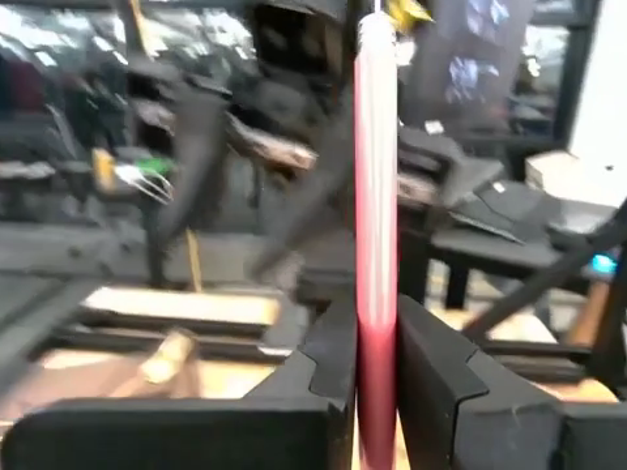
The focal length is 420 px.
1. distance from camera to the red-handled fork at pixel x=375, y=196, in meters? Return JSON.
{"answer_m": 0.09}
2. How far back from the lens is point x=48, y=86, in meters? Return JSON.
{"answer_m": 3.19}
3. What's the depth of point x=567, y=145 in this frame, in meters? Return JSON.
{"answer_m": 3.09}
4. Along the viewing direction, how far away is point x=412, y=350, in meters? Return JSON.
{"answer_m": 0.08}
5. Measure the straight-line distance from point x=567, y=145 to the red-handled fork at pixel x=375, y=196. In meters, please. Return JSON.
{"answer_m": 3.61}
